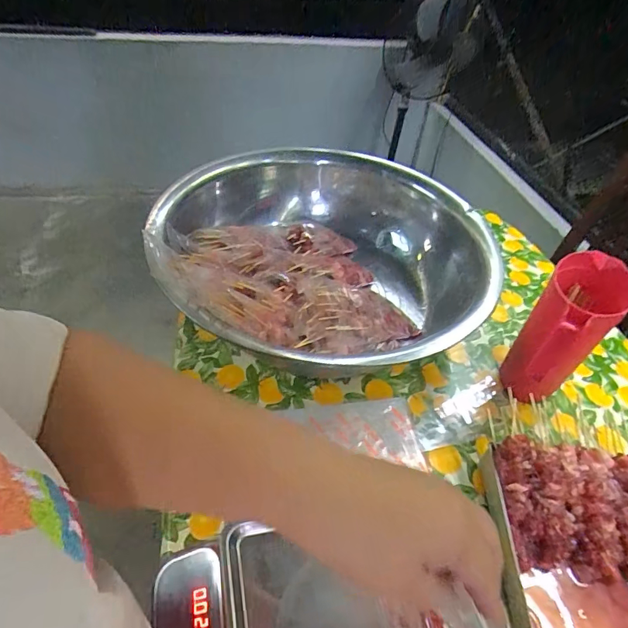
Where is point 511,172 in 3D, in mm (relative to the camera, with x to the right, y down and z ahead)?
(919, -658, 2094)

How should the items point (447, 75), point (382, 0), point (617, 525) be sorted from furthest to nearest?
point (447, 75) → point (382, 0) → point (617, 525)

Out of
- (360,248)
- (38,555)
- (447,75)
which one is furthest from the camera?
(447,75)

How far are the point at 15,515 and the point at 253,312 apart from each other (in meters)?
0.49

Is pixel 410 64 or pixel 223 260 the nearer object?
pixel 223 260

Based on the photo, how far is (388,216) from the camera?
3.125ft

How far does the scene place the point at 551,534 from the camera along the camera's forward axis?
1.848 ft

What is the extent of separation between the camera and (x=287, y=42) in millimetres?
1881

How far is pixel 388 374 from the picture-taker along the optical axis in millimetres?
760

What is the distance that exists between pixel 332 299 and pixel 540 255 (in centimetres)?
61.2

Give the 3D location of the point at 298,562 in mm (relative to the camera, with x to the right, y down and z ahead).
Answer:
(-16, 253, 457)

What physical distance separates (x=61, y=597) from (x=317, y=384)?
22.47 inches

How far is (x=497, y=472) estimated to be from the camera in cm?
60.7

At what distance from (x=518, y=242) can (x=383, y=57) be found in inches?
49.29

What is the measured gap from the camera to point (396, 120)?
2.23 metres

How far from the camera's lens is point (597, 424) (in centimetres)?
73.8

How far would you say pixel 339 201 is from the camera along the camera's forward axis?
96.1cm

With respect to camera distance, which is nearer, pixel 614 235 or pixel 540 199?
pixel 614 235

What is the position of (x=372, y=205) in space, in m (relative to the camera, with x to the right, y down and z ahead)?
(0.123, -0.229, 0.950)

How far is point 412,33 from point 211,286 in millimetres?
1566

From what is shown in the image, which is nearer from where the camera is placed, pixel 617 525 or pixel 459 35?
pixel 617 525

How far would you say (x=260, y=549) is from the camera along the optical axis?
18.19 inches

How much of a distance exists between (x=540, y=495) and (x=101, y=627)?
0.55 metres
